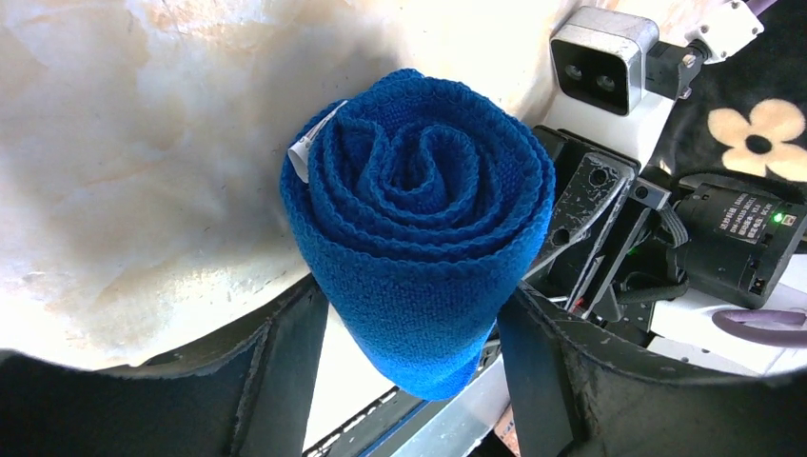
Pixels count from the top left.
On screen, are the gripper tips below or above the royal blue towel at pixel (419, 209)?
below

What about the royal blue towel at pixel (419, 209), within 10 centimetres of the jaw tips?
yes

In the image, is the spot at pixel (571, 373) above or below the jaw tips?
below

